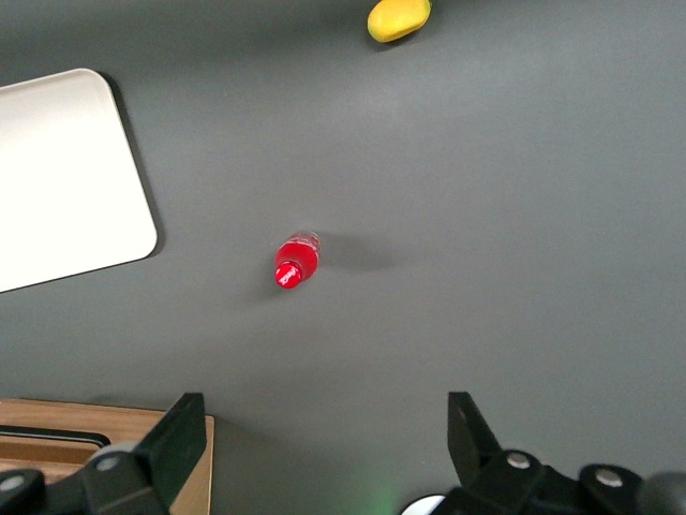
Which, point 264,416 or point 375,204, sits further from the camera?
point 264,416

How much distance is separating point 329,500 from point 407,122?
608 millimetres

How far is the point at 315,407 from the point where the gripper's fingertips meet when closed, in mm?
526

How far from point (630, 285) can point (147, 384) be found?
75.8 centimetres

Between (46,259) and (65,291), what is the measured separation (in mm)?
53

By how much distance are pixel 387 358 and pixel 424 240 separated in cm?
19.0

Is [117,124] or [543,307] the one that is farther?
[543,307]

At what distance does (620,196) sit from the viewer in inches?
23.70

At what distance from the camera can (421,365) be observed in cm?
64.0

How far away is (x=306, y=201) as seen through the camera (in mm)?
591

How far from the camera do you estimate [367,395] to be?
2.118ft

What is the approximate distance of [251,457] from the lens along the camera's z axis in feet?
2.16

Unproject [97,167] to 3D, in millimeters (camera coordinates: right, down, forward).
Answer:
(-350, -126, 571)

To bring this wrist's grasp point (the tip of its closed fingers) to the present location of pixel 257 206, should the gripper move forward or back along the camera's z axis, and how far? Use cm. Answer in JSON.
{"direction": "forward", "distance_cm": 43.5}

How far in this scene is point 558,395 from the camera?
65.7 cm

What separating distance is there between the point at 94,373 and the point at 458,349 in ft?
1.83

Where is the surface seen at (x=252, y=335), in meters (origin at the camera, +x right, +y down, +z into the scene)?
(-0.144, 0.116, 0.623)

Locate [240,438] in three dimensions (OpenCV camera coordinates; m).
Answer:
(-0.170, 0.286, 0.653)

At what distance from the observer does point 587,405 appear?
0.66m

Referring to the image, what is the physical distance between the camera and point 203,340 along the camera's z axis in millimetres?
623

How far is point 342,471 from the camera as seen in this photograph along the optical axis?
2.194ft

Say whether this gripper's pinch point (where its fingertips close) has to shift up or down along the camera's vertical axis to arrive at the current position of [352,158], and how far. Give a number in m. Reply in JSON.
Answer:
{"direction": "up", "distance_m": 0.194}

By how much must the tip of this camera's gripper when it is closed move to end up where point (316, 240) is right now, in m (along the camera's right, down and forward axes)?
(-0.035, -0.078, 0.440)

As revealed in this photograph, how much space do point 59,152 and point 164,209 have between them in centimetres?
15.9
